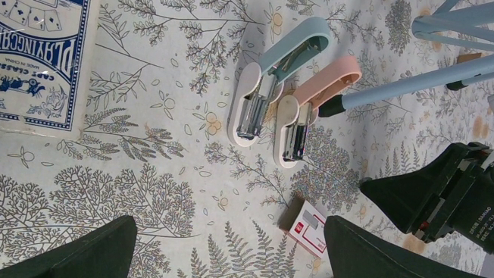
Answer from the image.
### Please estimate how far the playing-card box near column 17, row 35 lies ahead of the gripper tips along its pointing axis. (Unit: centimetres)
8.0cm.

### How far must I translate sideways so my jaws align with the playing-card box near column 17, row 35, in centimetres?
11.0cm to the left.

